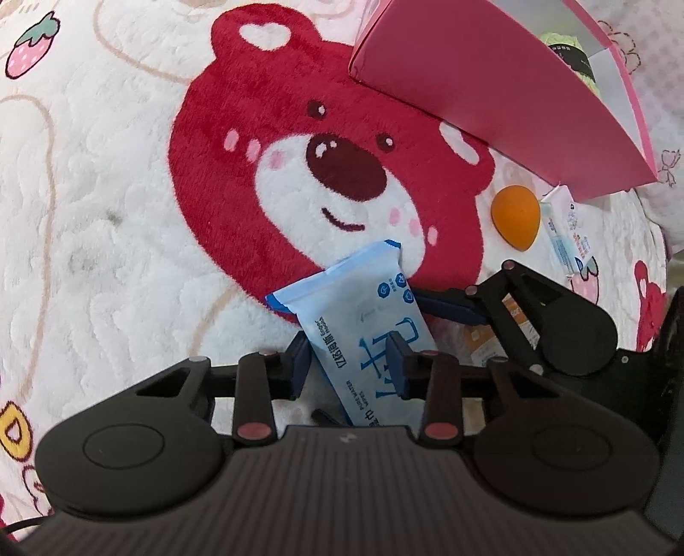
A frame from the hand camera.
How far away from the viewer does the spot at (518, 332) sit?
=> Roughly 13.5 cm.
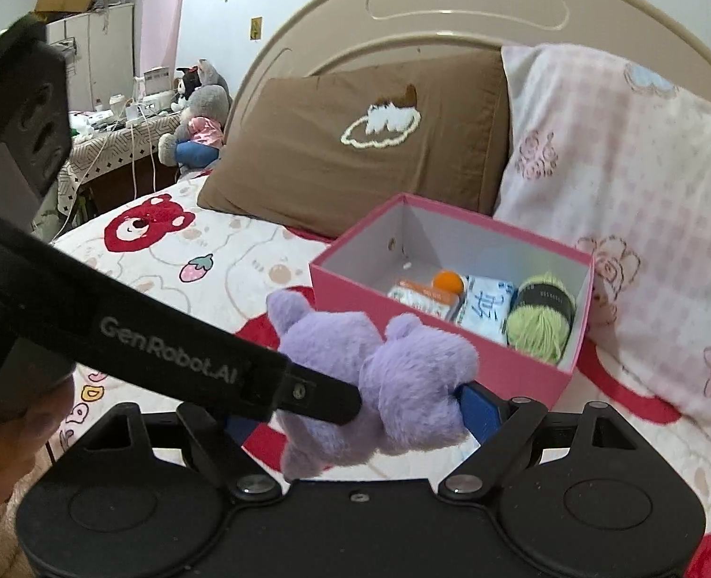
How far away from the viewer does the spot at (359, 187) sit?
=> Roughly 54.7 cm.
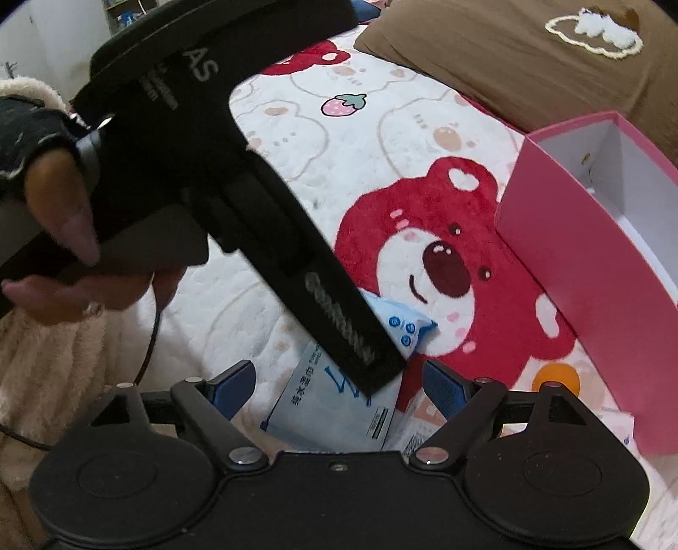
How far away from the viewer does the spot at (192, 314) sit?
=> Roughly 23.9 cm.
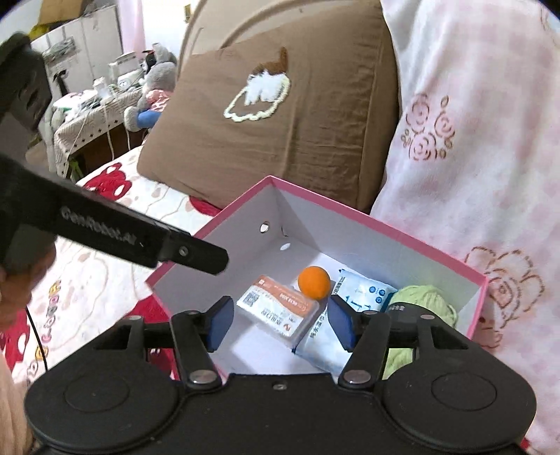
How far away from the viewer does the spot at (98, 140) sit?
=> Roughly 99.1 cm.
